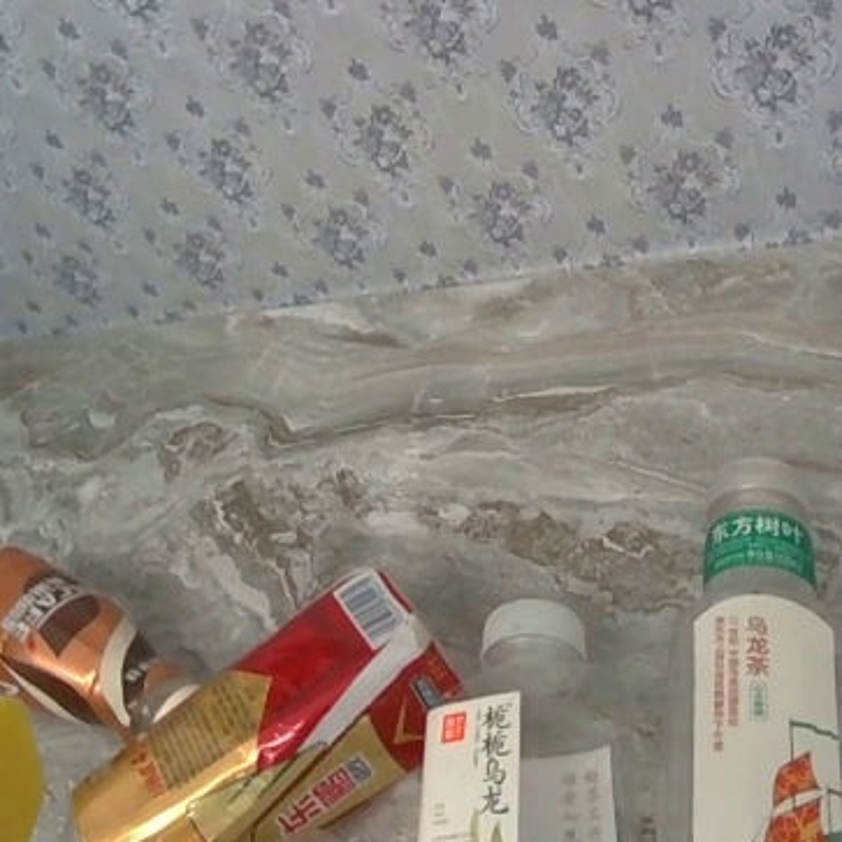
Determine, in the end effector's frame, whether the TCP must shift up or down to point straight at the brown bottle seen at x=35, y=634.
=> Down
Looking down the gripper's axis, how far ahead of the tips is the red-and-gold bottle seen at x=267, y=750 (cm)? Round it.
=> Approx. 16 centimeters
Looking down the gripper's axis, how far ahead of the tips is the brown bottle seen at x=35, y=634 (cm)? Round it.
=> Approx. 25 centimeters
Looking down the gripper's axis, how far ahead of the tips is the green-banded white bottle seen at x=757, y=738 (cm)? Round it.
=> Approx. 12 centimeters
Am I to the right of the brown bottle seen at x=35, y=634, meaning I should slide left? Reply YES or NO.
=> YES
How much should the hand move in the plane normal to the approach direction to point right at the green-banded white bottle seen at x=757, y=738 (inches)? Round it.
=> 3 inches right, then 5 inches down
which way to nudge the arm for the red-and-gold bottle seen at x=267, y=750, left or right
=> Left
